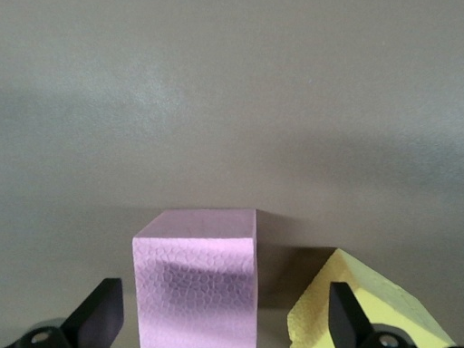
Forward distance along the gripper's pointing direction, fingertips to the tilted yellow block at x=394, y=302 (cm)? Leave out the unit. 1.8
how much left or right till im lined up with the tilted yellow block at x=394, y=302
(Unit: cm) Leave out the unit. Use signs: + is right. +8.7
